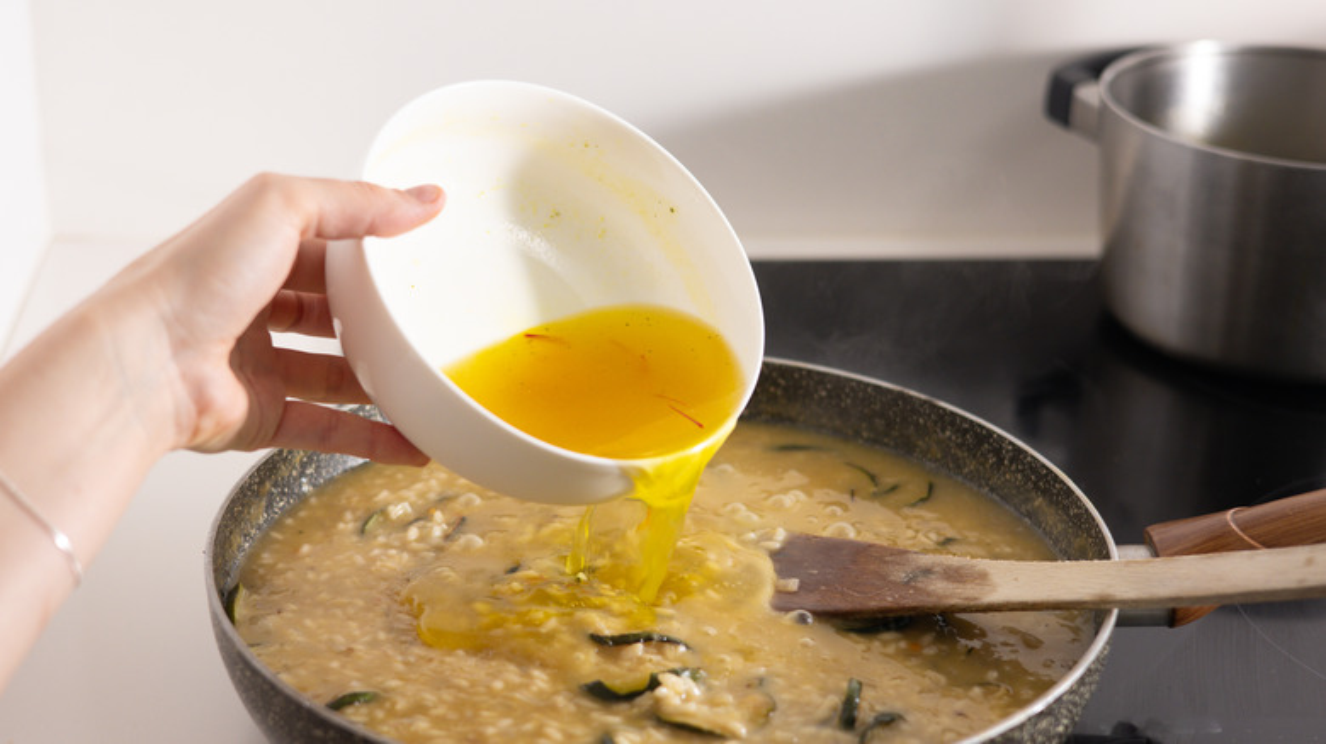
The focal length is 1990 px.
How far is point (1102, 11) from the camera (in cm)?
84.4
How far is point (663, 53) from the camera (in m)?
0.822
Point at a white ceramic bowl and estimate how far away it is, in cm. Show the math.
Pixel: (524, 265)
Endpoints: (368, 391), (667, 153)
Size in pixels = sqrt((667 - 368)^2 + (391 - 153)^2) = 382 px
Physical size ≈ 11.2 cm
Distance from the camera = focal length * physical size / size in pixels = 1990 * 11.2 / 382 = 58.3 cm
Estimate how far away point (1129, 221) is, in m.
0.759
